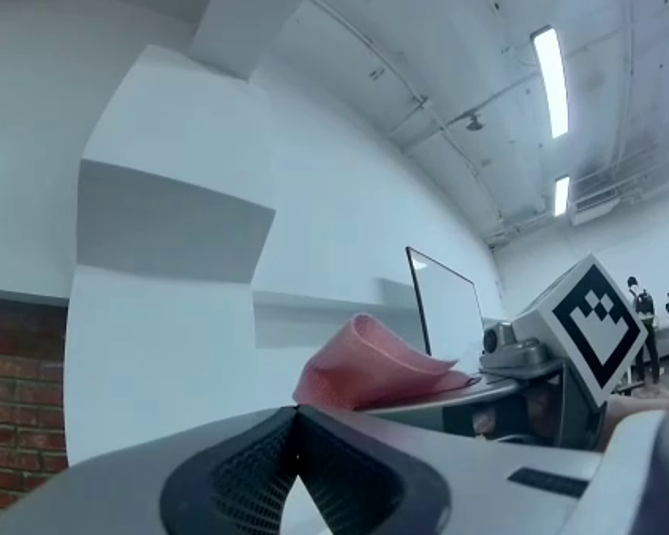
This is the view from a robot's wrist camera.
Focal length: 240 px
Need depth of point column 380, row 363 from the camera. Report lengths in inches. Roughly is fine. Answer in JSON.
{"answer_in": 5}

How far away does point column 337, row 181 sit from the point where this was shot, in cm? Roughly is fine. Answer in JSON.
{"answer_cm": 121}

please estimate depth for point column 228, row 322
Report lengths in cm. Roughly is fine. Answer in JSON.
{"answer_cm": 51}

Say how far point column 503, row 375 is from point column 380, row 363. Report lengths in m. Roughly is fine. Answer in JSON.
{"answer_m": 0.08}

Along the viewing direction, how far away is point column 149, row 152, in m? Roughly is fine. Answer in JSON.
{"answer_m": 0.35}

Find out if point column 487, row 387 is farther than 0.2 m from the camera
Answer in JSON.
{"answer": false}

